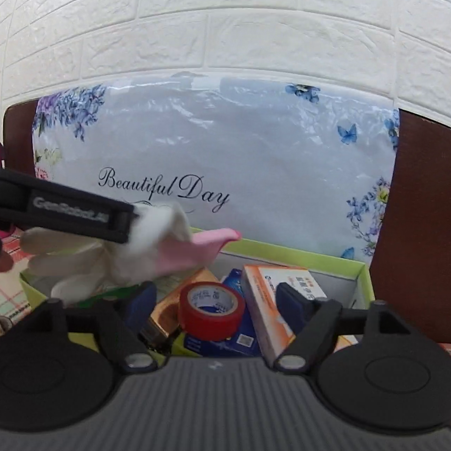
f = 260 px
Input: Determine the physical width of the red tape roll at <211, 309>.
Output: ~4.4 cm
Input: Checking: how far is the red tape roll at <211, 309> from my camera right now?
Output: ~17.5 cm
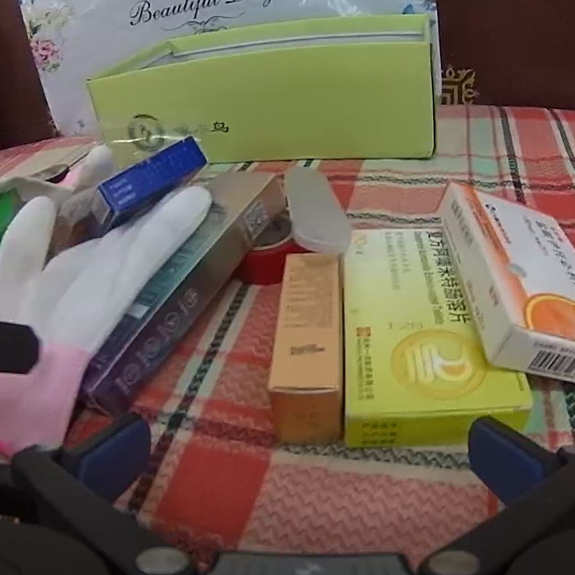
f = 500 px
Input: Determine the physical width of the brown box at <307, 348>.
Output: ~2.4 cm
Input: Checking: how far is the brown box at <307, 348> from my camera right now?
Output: ~17.7 cm
